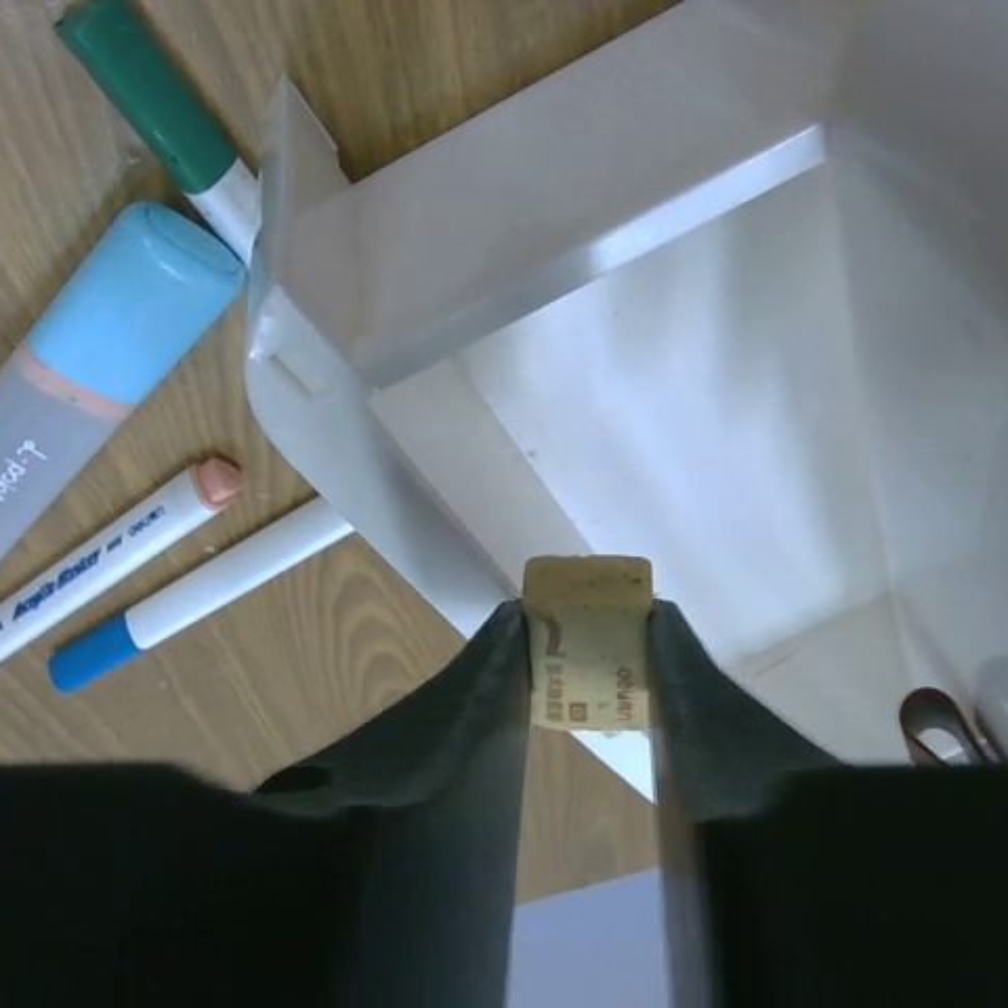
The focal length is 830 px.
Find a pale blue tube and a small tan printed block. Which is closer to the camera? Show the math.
Pale blue tube: at (93, 379), depth ≈ 16.3 cm
Small tan printed block: at (586, 643), depth ≈ 13.4 cm
Compare the depths: 13.4 < 16.3
Closer to the camera: small tan printed block
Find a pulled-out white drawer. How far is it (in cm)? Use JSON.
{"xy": [574, 263], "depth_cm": 11.0}
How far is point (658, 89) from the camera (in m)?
0.133
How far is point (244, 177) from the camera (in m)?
0.155
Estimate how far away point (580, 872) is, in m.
0.476
